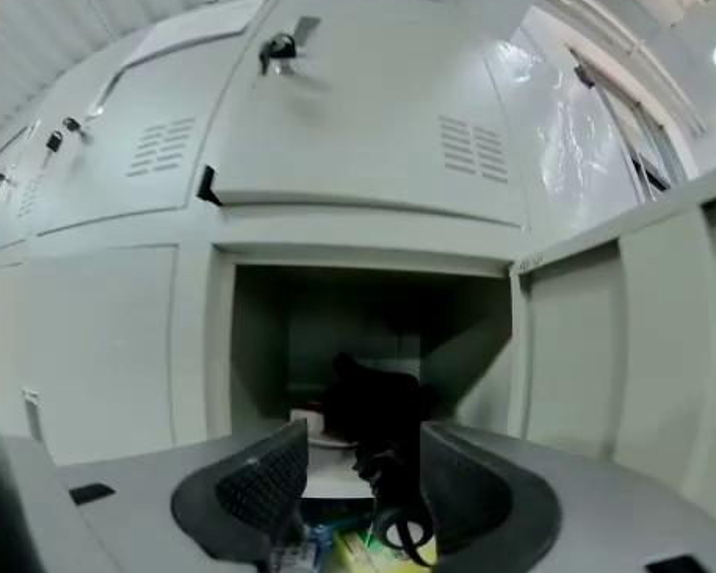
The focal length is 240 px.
A string stretched from pixel (243, 223) to pixel (351, 180) would measure 9 centimeters.
The depth at pixel (290, 229) is 18 centimeters.
Comparing how far pixel (168, 343) and pixel (317, 122) are from the camera, the nearer is pixel (168, 343).
Pixel (243, 223) has a depth from the camera of 17 centimeters.
Pixel (317, 122) and pixel (151, 249) are 18 centimeters apart.
The depth at pixel (226, 335) is 18 centimeters.
From the viewpoint of this photo, pixel (151, 249) is 16 centimeters away.
Going straight from pixel (226, 335) to pixel (168, 343) covers 5 centimeters.
